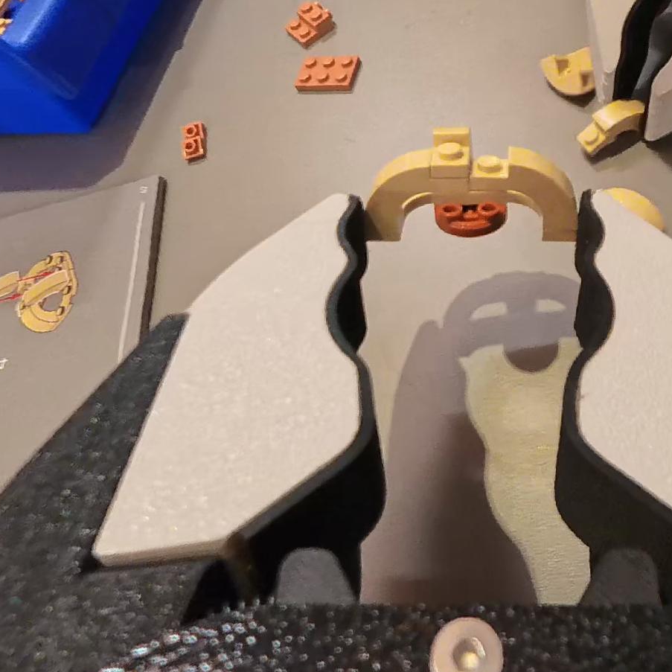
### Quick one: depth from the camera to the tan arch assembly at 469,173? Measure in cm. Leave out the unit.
11.7

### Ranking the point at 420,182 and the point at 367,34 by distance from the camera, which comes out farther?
point at 367,34

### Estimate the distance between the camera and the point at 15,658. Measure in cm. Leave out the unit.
6.5

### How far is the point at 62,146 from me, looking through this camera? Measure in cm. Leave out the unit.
28.1

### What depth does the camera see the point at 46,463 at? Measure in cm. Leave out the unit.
8.2

